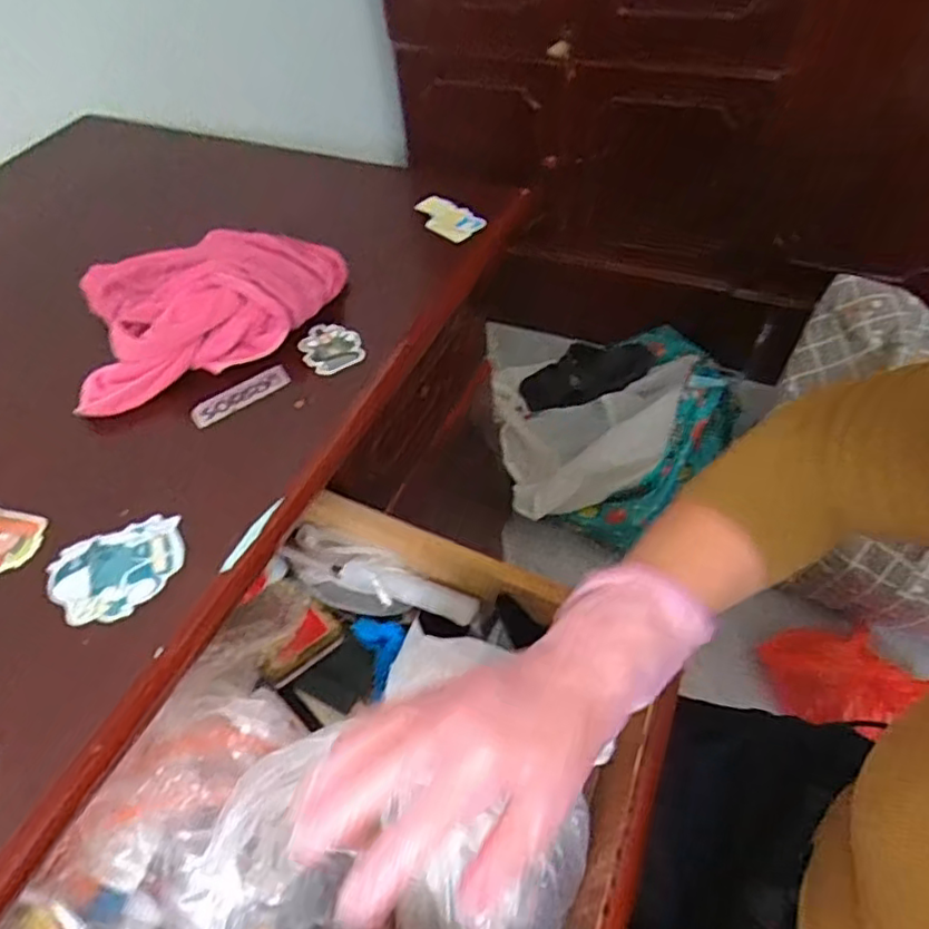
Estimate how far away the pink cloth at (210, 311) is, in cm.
56.5
